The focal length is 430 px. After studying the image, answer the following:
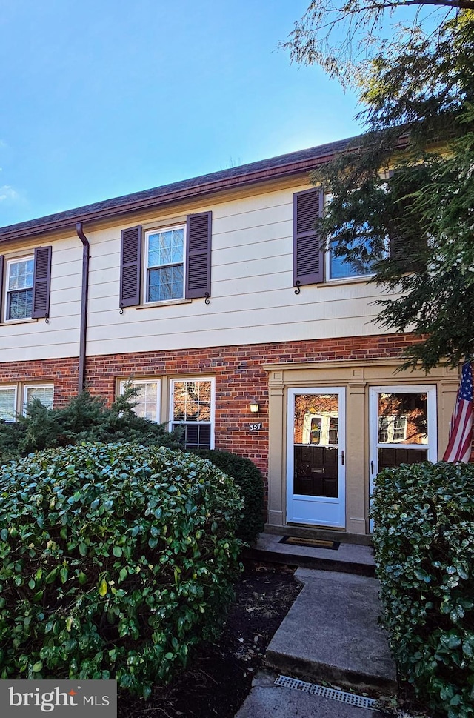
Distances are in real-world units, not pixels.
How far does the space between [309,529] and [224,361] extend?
2.76 metres

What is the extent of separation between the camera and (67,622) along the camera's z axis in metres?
2.06

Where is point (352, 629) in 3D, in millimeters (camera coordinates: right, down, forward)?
(905, 2125, 3371)

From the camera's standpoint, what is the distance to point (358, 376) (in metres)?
5.91

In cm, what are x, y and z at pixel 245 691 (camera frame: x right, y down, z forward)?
(5, 208, 269)

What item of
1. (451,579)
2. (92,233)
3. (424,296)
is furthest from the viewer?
(92,233)

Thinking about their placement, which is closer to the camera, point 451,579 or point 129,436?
point 451,579

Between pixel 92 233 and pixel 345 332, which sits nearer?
pixel 345 332

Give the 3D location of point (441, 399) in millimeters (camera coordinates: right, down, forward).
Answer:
(2602, 520, 5469)

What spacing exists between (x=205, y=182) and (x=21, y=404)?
5.57 m

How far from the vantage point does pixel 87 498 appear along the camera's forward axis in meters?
2.30

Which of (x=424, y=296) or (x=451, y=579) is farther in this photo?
(x=424, y=296)

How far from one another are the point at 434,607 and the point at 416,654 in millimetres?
255

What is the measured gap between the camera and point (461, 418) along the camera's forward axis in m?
4.86

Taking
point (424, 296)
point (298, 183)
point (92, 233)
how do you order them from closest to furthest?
point (424, 296)
point (298, 183)
point (92, 233)

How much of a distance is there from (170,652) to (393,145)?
15.0 ft

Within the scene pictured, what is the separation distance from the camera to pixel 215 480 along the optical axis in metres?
2.91

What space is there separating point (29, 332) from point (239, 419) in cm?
484

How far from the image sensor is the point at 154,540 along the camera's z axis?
2.24m

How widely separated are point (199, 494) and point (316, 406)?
385cm

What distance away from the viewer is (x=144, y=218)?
7.64m

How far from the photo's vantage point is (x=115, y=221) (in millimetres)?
7883

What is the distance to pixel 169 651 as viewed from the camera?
221 cm
